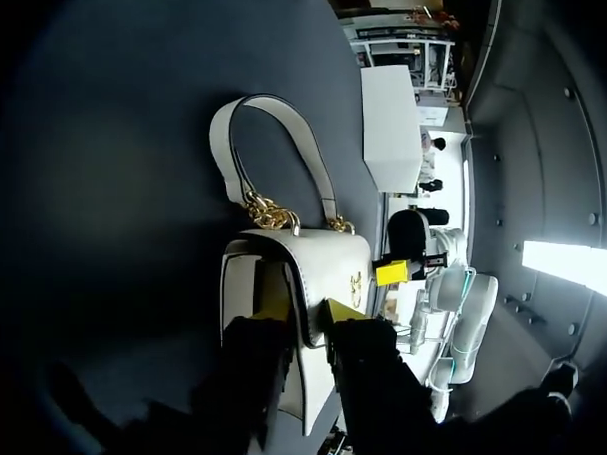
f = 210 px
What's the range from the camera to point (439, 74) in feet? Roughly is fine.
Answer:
7ft from the camera.
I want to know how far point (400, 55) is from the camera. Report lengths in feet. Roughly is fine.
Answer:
About 7ft.
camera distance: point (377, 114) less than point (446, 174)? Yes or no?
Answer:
Yes.
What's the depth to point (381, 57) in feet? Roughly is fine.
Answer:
7ft.
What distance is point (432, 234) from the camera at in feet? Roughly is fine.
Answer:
Around 1ft.
